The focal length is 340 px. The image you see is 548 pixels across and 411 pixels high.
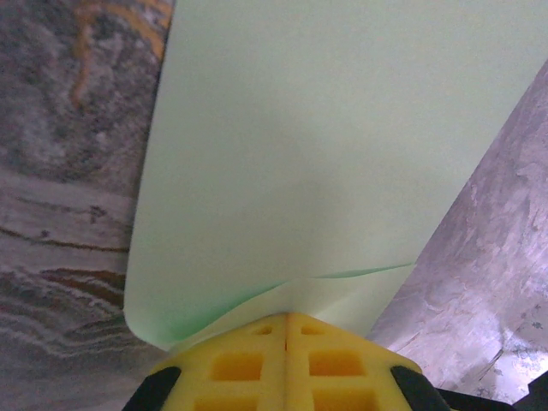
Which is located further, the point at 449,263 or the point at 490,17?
the point at 449,263

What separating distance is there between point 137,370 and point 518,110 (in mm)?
134

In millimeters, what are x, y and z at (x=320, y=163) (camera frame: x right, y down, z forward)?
(9, -9, 68)

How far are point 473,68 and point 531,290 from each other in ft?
1.35

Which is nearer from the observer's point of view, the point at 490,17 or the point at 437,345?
the point at 490,17

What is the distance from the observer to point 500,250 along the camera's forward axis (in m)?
0.20

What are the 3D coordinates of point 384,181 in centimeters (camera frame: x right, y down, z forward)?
(2.7, -0.6, 8.4)

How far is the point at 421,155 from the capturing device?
88 millimetres

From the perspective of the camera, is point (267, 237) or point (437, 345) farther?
point (437, 345)

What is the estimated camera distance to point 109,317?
0.190 ft

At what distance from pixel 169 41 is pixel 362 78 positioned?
0.04m

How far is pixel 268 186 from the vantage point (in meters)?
0.06

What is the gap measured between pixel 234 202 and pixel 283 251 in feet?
0.07

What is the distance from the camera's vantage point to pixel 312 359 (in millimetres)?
69

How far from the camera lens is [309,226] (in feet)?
0.25

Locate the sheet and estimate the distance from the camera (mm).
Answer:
(325,154), 67 mm

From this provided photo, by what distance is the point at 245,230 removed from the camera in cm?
6.5

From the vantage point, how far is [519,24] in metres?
0.08
